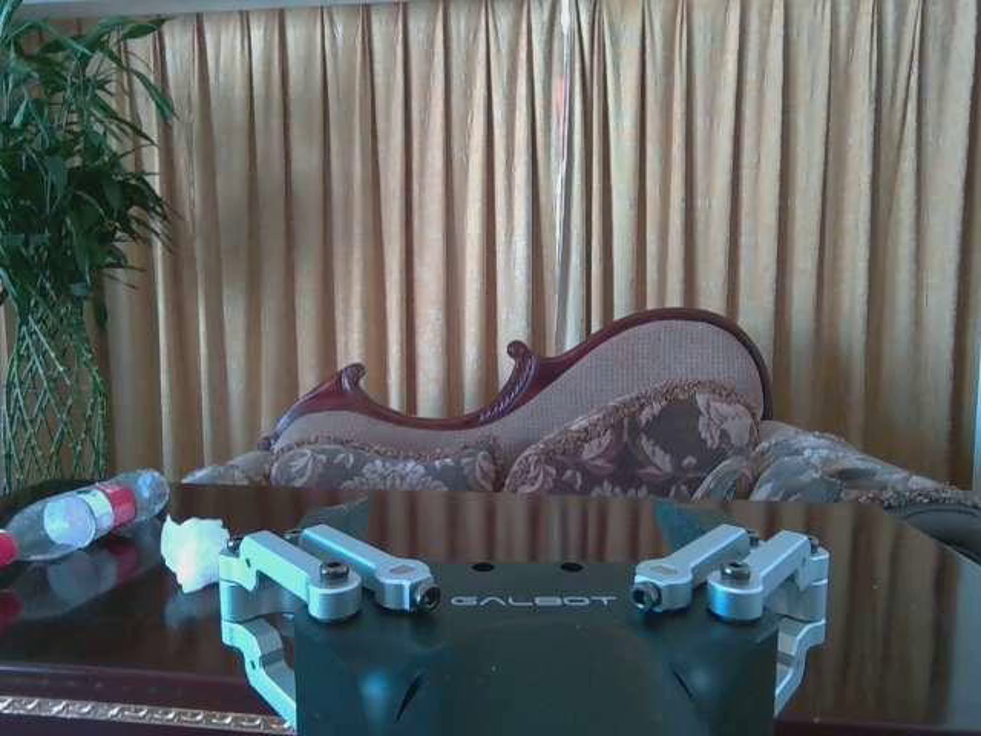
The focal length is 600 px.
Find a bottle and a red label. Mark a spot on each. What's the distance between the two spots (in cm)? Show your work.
Bottle: pixel (59, 525), depth ≈ 59.7 cm
Red label: pixel (120, 497), depth ≈ 66.1 cm
Offset across the image ≈ 2.7 cm
Depth offset = 66.1 − 59.7 = 6.4 cm
Straight-line distance = √(offset across the image² + depth offset²) = √(2.7² + 6.4²) = 6.9 cm
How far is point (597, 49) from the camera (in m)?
2.43
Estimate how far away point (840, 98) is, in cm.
237.0
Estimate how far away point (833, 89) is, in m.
2.37
